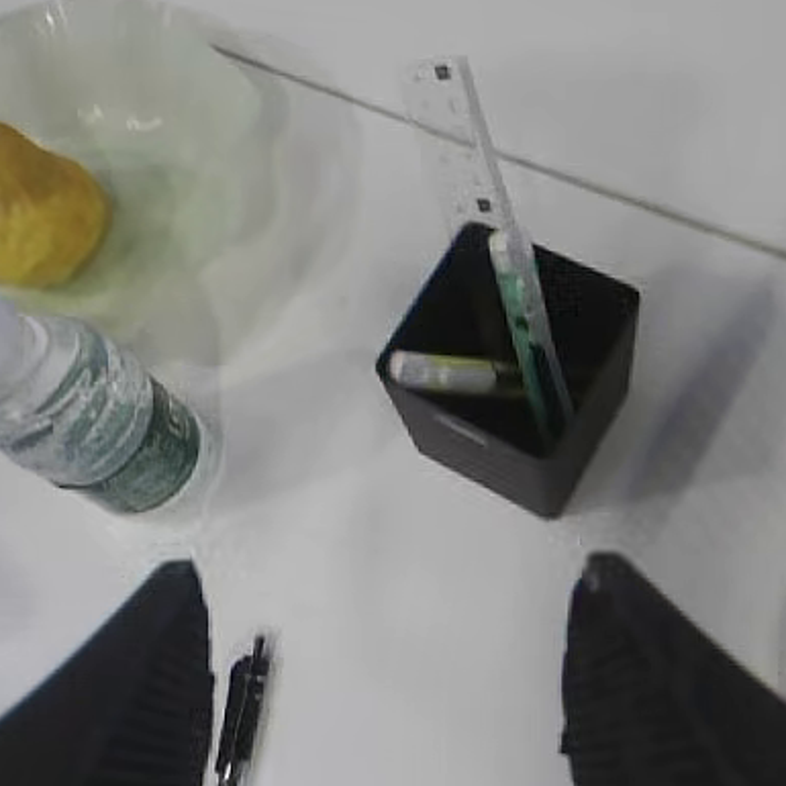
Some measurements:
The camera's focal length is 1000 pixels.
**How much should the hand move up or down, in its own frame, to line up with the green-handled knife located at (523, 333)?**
2.9 inches down

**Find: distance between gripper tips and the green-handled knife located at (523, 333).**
11.0 inches

